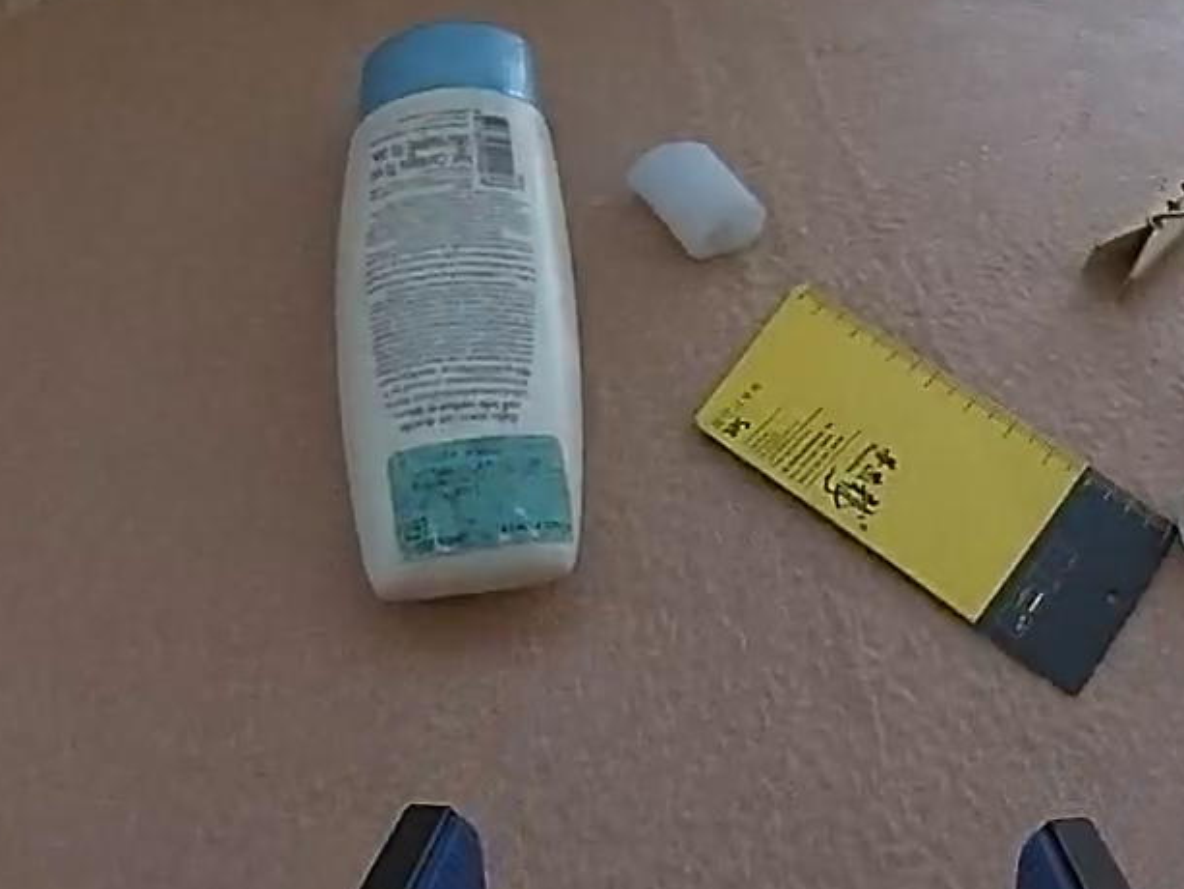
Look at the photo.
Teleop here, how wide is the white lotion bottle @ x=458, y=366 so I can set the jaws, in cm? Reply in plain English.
For the white lotion bottle @ x=458, y=366, the width is 4.5 cm.

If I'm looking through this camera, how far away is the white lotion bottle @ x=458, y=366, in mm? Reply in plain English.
The camera is separated from the white lotion bottle @ x=458, y=366 by 209 mm.

